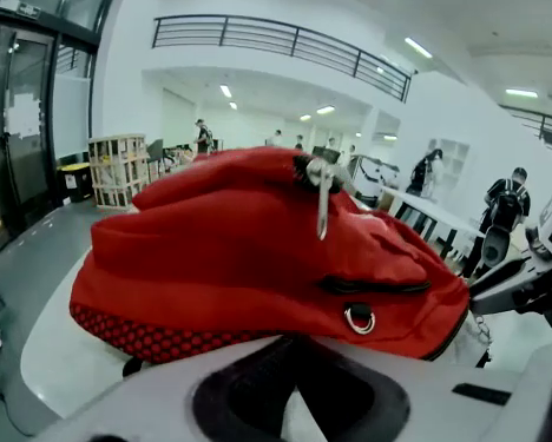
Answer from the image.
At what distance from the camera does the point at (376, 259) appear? 13.5cm
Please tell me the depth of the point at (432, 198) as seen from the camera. 266.8cm
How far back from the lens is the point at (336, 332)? 11.1cm
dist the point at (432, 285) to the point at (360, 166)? 386.2cm
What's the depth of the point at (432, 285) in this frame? 18.1cm
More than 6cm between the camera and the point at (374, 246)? Yes
